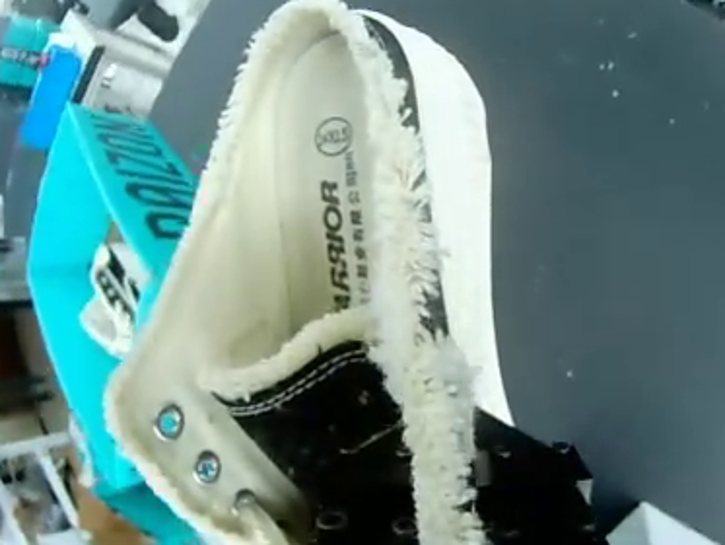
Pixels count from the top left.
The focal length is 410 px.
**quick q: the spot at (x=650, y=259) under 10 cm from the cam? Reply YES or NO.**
NO

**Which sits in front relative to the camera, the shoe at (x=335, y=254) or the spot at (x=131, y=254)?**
the shoe at (x=335, y=254)

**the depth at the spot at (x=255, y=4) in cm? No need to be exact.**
roughly 45 cm

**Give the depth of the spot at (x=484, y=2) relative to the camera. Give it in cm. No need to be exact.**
roughly 29 cm

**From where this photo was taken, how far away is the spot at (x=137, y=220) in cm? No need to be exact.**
roughly 31 cm

